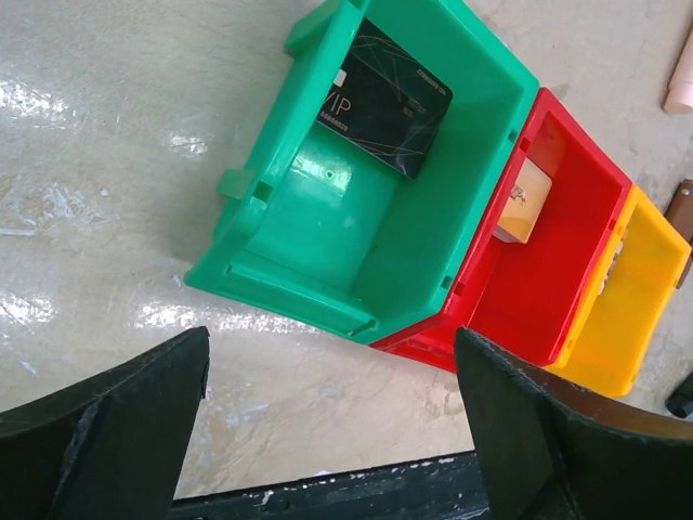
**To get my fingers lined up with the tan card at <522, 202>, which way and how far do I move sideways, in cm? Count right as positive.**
13.4

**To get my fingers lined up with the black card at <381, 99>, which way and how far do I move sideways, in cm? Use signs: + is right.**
2.5

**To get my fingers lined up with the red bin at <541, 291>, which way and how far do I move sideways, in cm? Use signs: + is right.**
14.6

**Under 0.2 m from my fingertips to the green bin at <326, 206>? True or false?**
true

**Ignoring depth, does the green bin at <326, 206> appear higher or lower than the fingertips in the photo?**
higher

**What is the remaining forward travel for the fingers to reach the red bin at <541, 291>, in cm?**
10.7

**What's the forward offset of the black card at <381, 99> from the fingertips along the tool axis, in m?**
0.147

